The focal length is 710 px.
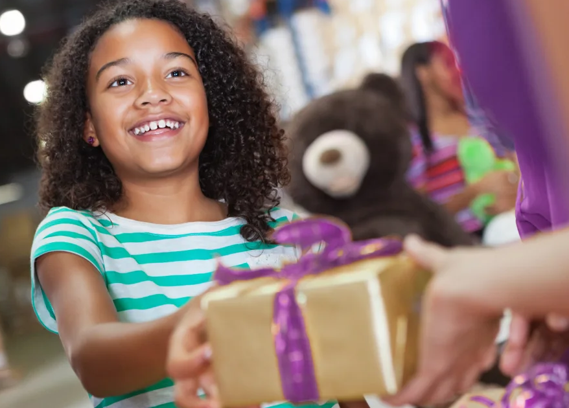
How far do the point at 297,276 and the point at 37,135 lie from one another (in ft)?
1.12

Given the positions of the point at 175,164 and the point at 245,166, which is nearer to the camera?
the point at 175,164

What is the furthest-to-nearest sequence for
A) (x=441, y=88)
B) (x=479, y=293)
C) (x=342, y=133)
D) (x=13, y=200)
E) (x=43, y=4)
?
(x=13, y=200)
(x=43, y=4)
(x=441, y=88)
(x=342, y=133)
(x=479, y=293)

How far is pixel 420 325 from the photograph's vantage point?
0.24 metres

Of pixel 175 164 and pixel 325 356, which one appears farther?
pixel 175 164

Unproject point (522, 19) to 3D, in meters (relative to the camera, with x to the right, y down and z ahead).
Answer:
(0.08, -0.06, 0.23)

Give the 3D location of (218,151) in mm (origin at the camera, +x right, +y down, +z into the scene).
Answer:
(-43, -34, 458)

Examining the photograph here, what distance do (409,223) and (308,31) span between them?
940mm

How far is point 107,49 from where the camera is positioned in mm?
376

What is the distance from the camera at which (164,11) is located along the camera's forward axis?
1.36 feet

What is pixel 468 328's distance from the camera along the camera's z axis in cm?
23

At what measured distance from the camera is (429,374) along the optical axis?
0.78 feet

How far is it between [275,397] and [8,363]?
174 centimetres

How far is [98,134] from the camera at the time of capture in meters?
0.41

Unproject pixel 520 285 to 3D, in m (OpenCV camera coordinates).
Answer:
(0.07, 0.03, 0.22)

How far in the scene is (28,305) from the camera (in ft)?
7.36

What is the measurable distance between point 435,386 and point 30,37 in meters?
6.40

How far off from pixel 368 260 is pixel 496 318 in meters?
0.05

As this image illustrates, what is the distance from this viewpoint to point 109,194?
43 centimetres

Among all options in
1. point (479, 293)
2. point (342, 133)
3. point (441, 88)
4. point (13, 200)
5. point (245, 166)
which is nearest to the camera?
point (479, 293)

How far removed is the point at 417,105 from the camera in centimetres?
100

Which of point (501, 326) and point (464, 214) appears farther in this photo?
point (464, 214)

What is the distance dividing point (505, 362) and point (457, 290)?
0.07 metres
